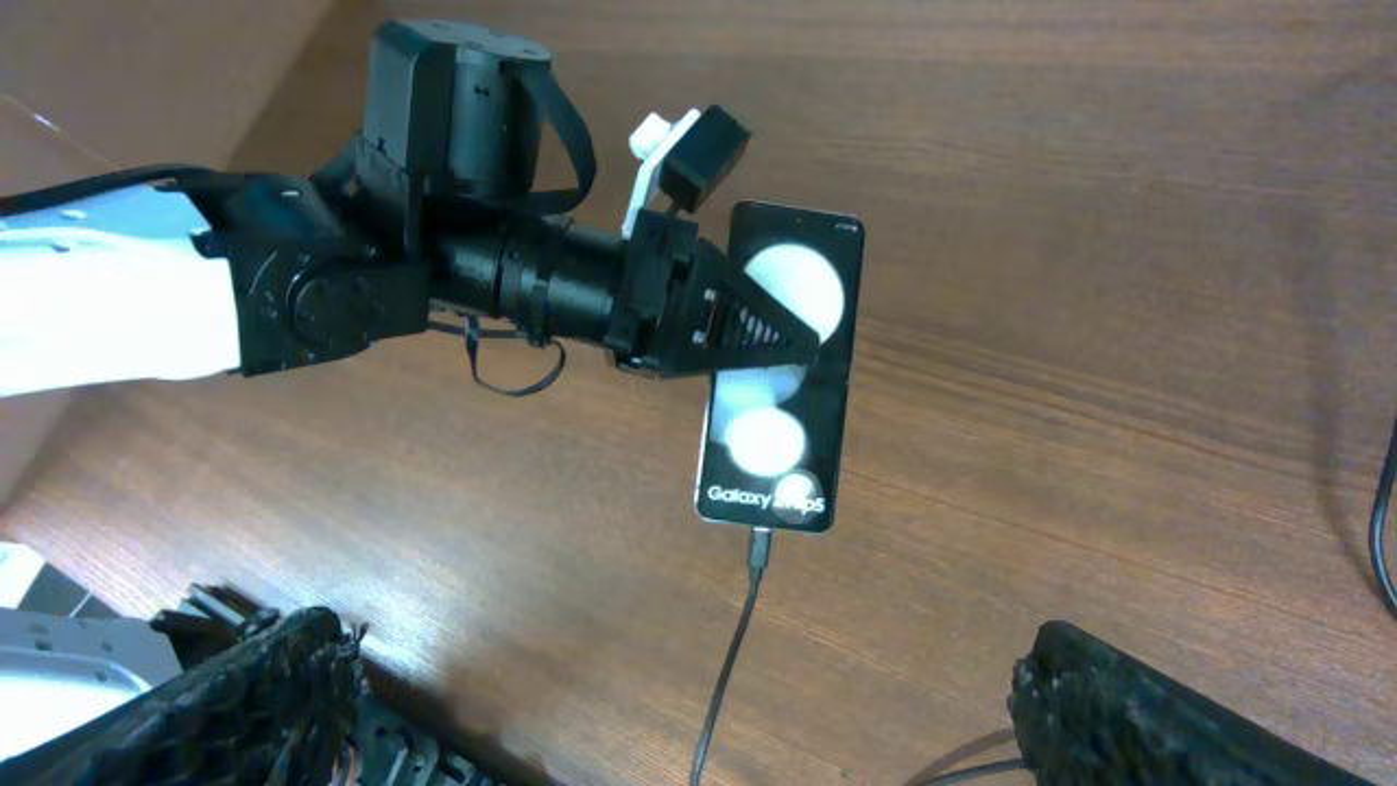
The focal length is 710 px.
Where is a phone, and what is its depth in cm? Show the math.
Position in the image: (773, 424)
Endpoints: (762, 527), (798, 208)
Span in the image = √((798 - 762)² + (527 - 208)²) = 321 px
True span ≈ 16.3 cm
Distance from the camera = focal length · true span / span in the image = 710 · 16.3 / 321 = 36.1 cm
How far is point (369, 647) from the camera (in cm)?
52.2
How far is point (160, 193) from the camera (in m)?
0.258
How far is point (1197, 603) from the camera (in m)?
0.364
